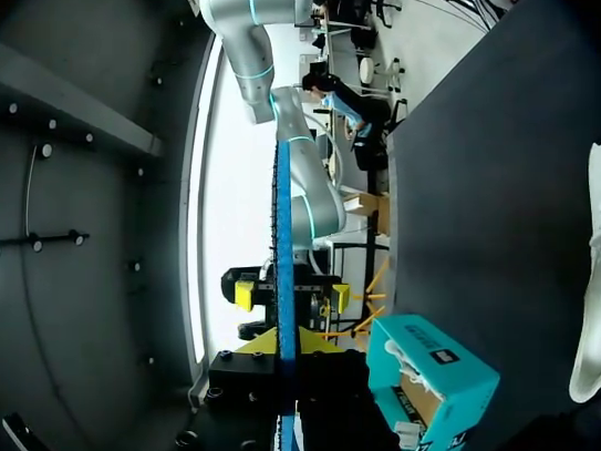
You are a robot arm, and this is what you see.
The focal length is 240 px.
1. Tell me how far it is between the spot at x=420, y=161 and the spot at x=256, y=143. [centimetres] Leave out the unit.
292
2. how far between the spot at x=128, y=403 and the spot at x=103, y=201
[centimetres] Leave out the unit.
268
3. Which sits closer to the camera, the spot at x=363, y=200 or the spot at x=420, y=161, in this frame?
spot at x=420, y=161
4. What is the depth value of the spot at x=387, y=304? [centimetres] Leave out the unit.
88
